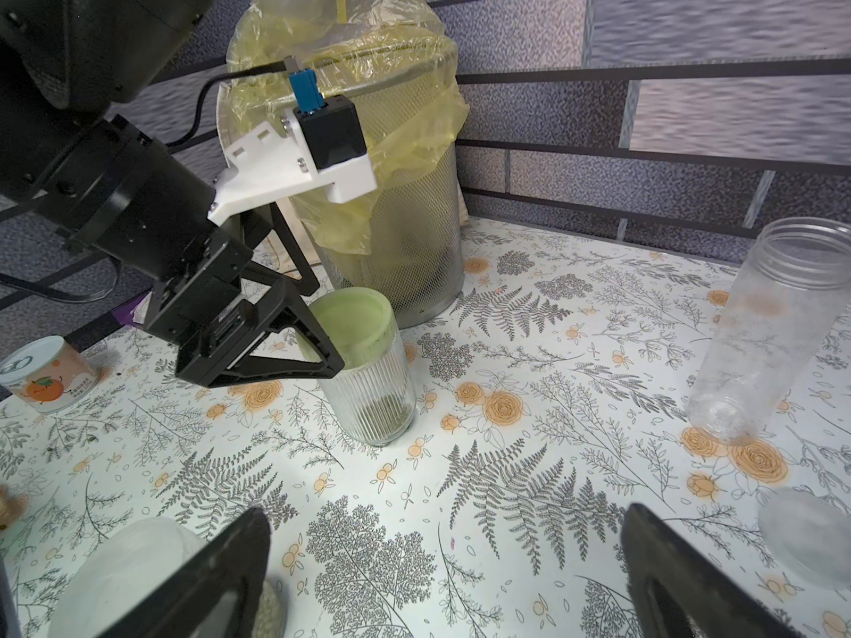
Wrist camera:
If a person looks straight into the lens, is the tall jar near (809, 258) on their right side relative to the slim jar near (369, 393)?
no

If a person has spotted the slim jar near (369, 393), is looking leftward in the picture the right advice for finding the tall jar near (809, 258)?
no

